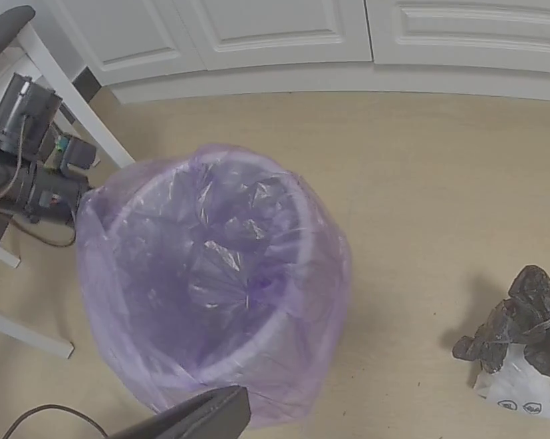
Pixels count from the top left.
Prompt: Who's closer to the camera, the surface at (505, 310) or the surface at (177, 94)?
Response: The surface at (505, 310)

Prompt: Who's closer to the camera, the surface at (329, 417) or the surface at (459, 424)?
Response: The surface at (459, 424)

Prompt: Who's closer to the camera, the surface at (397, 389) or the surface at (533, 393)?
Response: The surface at (533, 393)

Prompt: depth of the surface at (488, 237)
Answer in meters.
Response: ~0.453 meters

